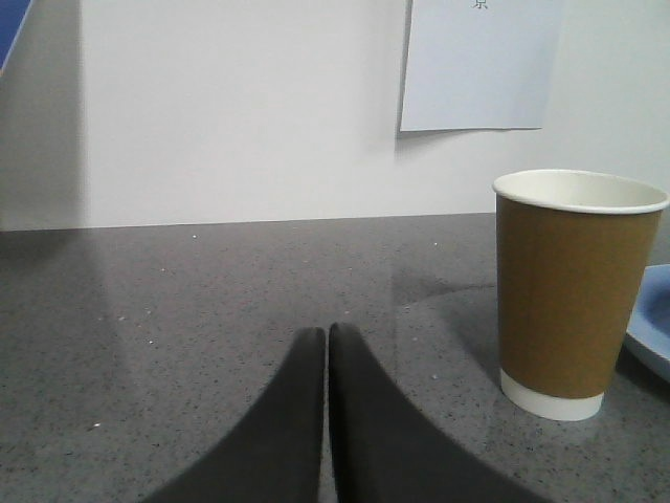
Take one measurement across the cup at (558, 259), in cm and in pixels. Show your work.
True span ≈ 14.9 cm
Opposite edges: (512, 401), (588, 172)
Span in the image = √((588 - 512)² + (401 - 172)²) = 241 px
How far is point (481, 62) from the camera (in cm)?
64.1
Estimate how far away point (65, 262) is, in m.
0.543
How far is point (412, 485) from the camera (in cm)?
6.0
